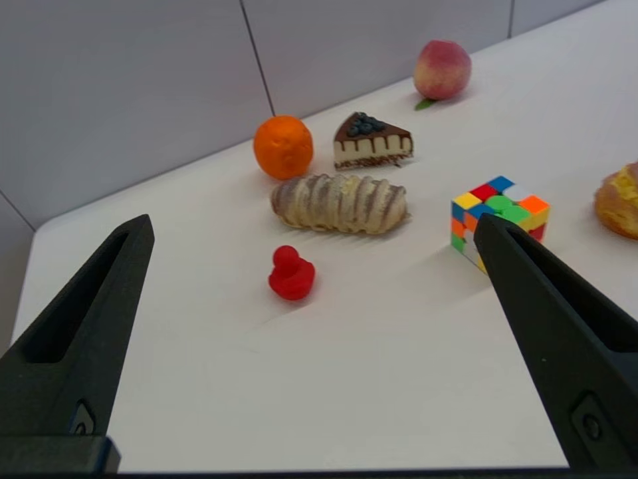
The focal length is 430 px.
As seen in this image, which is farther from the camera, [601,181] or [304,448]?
[601,181]

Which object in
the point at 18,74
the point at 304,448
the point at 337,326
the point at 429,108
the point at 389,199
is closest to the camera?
the point at 304,448

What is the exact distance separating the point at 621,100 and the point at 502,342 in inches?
14.97

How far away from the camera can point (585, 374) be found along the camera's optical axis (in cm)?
8.1

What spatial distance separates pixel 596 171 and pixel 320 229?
0.287 metres

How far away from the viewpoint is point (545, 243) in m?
0.404

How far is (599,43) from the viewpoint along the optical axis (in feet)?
2.109

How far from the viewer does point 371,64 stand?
66.1 cm

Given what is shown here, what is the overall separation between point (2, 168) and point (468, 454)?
0.626 metres

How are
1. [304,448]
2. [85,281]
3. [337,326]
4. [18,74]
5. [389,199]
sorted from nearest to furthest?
[85,281], [304,448], [337,326], [389,199], [18,74]

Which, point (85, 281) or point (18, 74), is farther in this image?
point (18, 74)

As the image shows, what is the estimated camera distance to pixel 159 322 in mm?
425

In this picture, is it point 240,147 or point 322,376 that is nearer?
point 322,376

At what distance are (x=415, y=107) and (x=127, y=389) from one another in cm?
51.3

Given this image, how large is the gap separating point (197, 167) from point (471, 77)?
1.400ft

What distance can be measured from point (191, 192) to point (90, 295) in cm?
51.7

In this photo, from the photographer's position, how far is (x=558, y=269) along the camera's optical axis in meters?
0.099

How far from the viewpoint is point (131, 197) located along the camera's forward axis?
60.8 centimetres

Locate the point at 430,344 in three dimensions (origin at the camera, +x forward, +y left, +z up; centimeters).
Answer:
(35.3, -8.9, -8.5)

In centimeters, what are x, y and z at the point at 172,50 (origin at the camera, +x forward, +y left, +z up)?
(54.3, 19.1, 24.4)

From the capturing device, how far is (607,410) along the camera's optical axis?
0.075 meters

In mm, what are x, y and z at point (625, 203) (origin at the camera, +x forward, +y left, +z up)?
(375, -255, 30)

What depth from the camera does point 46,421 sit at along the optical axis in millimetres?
61
